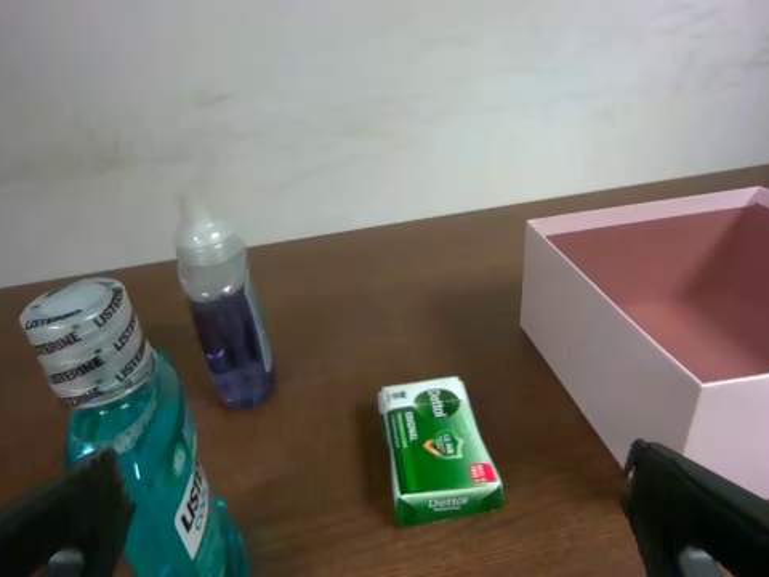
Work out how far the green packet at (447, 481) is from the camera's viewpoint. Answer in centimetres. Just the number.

26.9

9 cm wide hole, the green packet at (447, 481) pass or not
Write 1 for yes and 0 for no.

1

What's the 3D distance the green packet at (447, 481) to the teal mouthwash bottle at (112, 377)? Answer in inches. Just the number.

6.8

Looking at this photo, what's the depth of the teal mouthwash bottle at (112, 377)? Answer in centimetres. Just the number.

16.4

